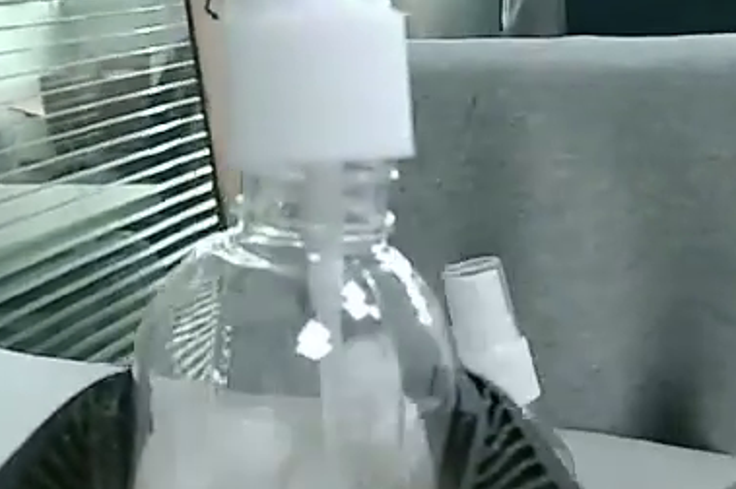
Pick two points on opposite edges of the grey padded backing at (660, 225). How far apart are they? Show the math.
Real span ≈ 18.0 cm
Opposite edges: (660, 39), (660, 439)
Apparent span = 439 − 39 = 400 px
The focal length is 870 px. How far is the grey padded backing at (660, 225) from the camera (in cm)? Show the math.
Distance from the camera = focal length × real span ÷ apparent span = 870 × 18.0 ÷ 400 = 39.1 cm
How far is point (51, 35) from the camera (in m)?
0.858
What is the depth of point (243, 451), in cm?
12.1
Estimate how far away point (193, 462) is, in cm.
12.2
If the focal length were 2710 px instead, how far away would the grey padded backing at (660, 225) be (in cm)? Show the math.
Distance from the camera = focal length × real span ÷ apparent span = 2710 × 18.0 ÷ 400 = 122.0 cm
